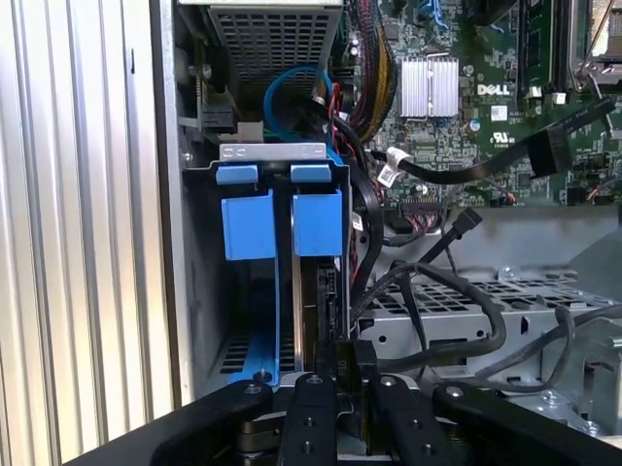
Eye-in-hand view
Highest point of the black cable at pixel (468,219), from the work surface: 4.6 cm.
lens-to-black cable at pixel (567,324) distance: 18.5 cm.
